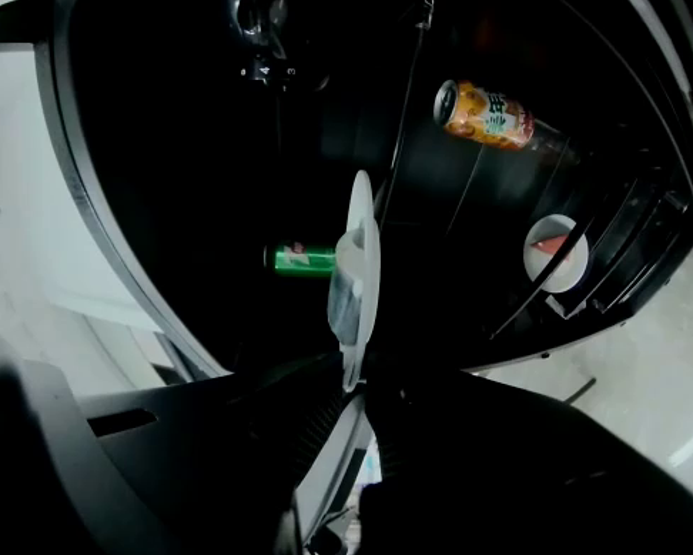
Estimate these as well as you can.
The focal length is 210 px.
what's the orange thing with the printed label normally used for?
holding a drink

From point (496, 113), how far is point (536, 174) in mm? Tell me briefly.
About 271 mm.

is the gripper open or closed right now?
It looks closed, or nearly so, around the thin white item.

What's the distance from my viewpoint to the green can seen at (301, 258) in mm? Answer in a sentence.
It's about 278 mm away.

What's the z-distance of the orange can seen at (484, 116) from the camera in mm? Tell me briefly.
Roughly 160 mm.

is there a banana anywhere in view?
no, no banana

